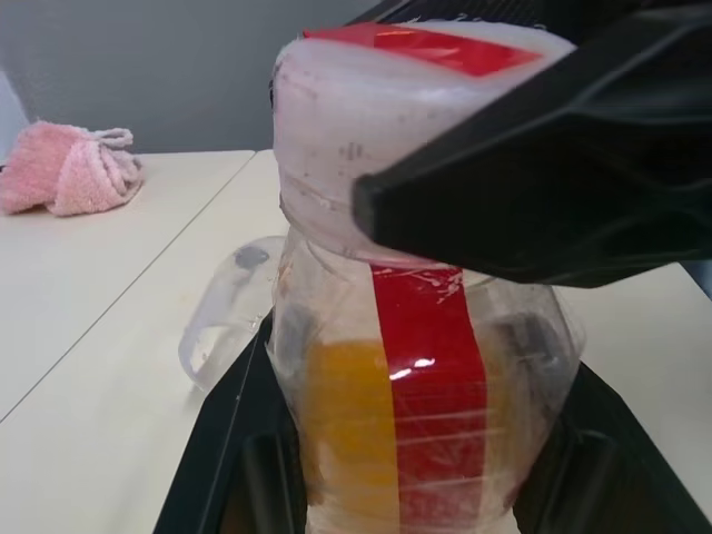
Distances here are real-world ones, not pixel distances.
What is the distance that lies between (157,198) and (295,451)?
47.1 centimetres

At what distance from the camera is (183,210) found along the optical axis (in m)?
0.44

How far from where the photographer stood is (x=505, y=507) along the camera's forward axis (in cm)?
6.5

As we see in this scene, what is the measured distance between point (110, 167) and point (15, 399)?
0.895 ft

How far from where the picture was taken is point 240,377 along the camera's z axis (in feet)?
0.22

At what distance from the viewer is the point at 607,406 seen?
0.200 ft

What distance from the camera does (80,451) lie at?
21.4cm

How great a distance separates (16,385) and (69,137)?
0.971ft

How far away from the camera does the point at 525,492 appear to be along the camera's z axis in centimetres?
6.5

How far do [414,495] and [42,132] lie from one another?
536 millimetres

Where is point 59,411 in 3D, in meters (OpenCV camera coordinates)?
(-0.162, 0.078, 0.236)

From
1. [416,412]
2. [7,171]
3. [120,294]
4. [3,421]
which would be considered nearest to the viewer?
[416,412]

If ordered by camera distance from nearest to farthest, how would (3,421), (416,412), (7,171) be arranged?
(416,412) → (3,421) → (7,171)

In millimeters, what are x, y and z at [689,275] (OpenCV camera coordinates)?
(224, 4, 292)

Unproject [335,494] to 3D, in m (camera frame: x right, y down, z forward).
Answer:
(-0.003, 0.033, 0.064)

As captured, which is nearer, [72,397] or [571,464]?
[571,464]

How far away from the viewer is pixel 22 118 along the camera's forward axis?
664mm

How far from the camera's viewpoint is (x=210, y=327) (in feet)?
0.69

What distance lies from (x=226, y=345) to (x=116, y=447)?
72 millimetres

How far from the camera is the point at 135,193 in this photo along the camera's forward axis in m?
0.48

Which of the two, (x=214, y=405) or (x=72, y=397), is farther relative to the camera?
(x=72, y=397)

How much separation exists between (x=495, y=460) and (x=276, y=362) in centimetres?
3.4

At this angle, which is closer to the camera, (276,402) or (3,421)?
(276,402)
